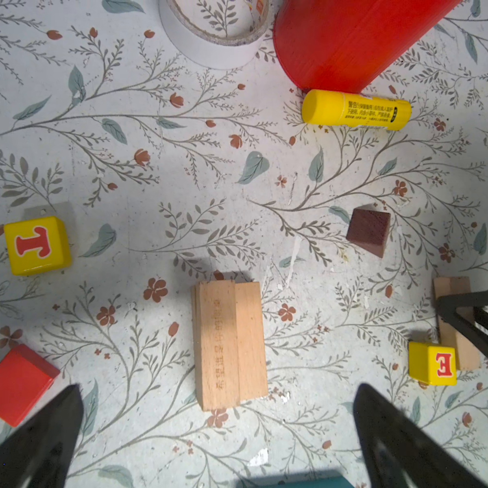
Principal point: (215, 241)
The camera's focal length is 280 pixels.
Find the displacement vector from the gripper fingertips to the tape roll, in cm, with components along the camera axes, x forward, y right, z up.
(12.3, 0.4, 19.2)
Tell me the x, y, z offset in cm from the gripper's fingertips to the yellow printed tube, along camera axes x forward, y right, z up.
(13.3, 9.3, 15.6)
